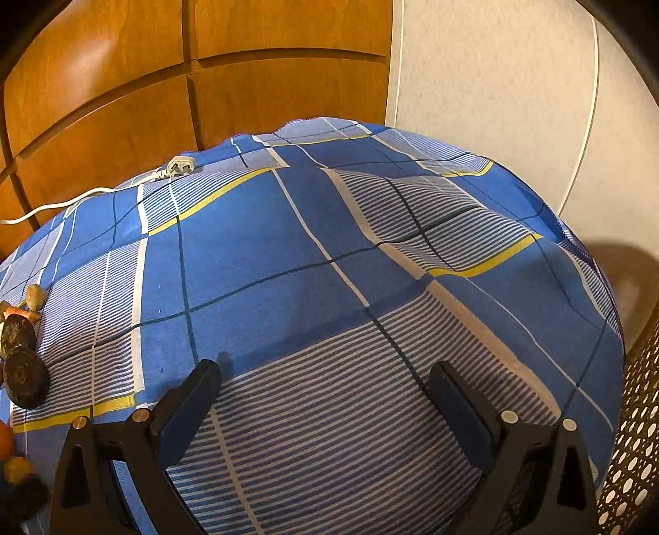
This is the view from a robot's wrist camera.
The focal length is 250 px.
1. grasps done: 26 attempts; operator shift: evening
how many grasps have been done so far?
26 grasp attempts have been done so far.
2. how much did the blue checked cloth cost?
i can't tell what the cloth cost from a photo.
3. dist the plug @ (179, 167) to the spot at pixel (525, 236)? Give it in millimetres.
373mm
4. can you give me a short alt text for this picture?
a dark gripper reaches over a blue checked cloth with white and yellow stripes, with wooden panels behind it.
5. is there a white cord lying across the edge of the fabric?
yes, there is
6. Work out how much farther the plug @ (179, 167) lies from the camera than the spot at pixel (525, 236) does. Give it in millimetres.
90mm
7. How much distance separates the camera from the spot at pixel (421, 79)? Give it in millimetres.
344mm
